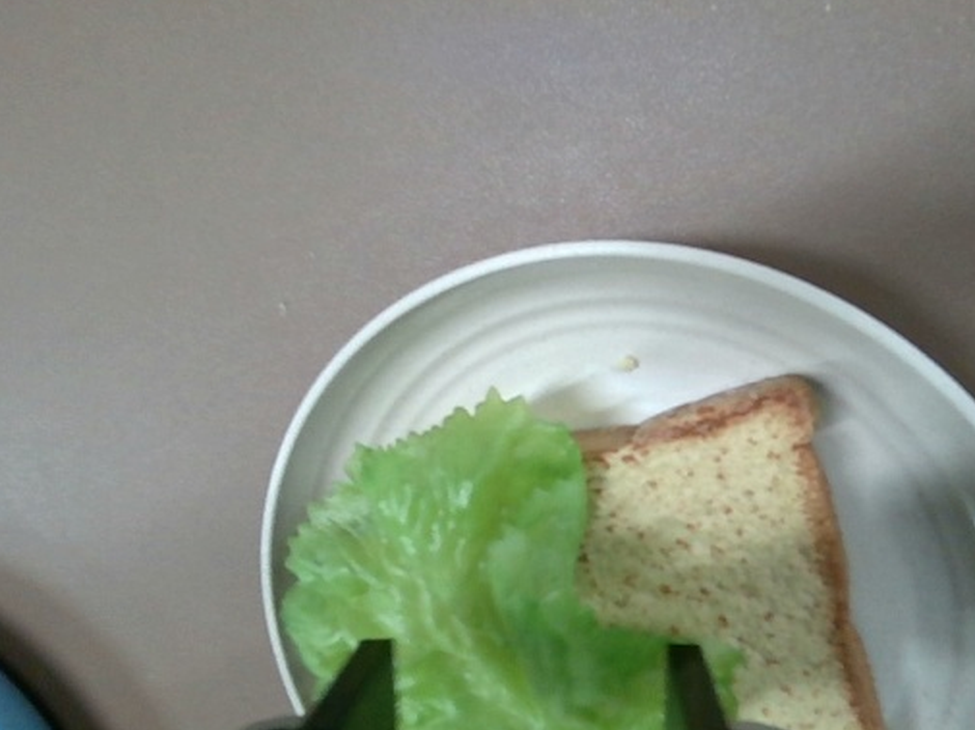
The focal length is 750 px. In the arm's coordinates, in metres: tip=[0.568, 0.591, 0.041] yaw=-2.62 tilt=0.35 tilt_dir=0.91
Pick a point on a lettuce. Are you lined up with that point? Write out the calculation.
Lettuce: at (485, 597)
Going straight down, the gripper lands at: (534, 680)
Offset right in the picture ≈ -0.012 m
Offset up in the picture ≈ 0.016 m
Picture right, in the arm's axes = (cos(yaw), sin(yaw)) = (cos(-2.62), sin(-2.62)) = (-0.867, -0.498)
Picture up, in the arm's axes = (-sin(yaw), cos(yaw)) = (0.498, -0.867)
Move = offset right × picture right + offset up × picture up = -0.012 × (-0.867, -0.498) + 0.016 × (0.498, -0.867) = (0.018, -0.008) m
Target = tip + move = (0.568, 0.591) + (0.018, -0.008) = (0.586, 0.583) m
Distance to move = √(0.018² + (-0.008)²) = 0.01970 m
Lined up (within 0.02 m)? 0.01970 < 0.02, so yes
